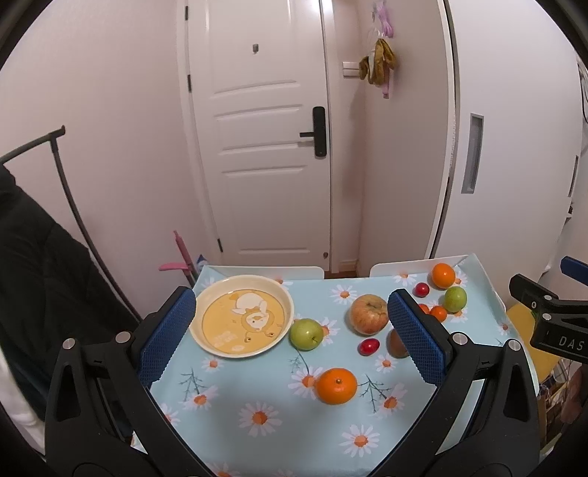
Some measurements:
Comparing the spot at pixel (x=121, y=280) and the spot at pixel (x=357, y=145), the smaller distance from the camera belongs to the spot at pixel (x=121, y=280).
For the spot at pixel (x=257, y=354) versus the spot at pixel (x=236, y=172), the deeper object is the spot at pixel (x=236, y=172).
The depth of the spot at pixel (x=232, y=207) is 1.37 meters.
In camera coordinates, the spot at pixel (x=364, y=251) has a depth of 1.32 meters.
